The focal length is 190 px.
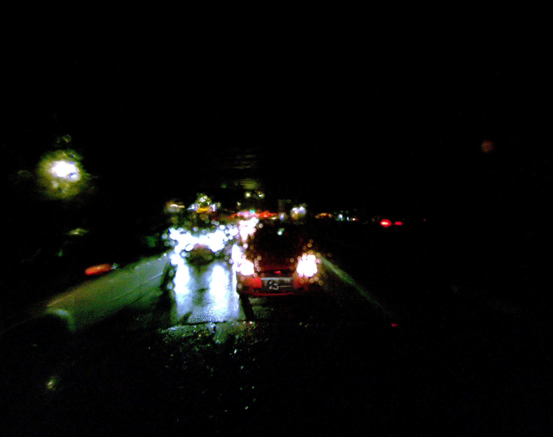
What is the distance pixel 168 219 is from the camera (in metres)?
21.7

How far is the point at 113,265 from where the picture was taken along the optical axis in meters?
2.81

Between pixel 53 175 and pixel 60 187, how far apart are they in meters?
0.62

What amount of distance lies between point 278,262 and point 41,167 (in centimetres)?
1394

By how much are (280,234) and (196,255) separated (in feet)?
15.3

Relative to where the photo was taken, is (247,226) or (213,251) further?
(247,226)

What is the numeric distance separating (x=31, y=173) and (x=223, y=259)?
10.5m

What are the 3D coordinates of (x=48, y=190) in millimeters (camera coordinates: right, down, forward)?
(-11999, -1561, 10177)

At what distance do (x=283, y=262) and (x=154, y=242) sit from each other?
283cm

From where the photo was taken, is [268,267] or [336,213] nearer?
[268,267]

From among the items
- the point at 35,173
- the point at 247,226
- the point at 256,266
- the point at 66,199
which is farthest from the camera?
the point at 247,226

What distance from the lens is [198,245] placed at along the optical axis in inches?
321

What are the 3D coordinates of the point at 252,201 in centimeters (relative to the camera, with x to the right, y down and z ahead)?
(-1019, -768, 7792)

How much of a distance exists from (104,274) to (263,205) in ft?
226

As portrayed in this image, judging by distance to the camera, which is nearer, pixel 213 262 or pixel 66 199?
pixel 213 262

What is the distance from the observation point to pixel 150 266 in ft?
12.2

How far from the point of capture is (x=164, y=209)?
827 inches

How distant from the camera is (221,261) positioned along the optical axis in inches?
314

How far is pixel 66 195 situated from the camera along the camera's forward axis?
36.3 feet

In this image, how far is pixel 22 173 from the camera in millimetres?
9115

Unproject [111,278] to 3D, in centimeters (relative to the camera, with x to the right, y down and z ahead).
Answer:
(-233, 82, 273)

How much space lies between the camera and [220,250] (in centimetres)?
838

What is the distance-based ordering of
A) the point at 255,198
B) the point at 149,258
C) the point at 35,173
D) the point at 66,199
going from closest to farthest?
the point at 149,258 < the point at 35,173 < the point at 66,199 < the point at 255,198
